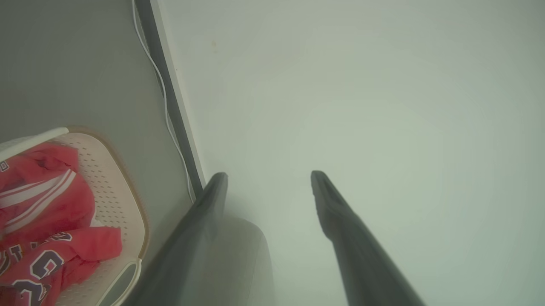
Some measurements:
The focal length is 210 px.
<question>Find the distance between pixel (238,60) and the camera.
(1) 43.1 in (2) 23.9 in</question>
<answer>(2)</answer>
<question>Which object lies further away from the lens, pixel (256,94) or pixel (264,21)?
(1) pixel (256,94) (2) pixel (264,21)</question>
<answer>(1)</answer>
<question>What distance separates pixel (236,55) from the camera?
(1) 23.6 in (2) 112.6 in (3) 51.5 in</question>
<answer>(1)</answer>
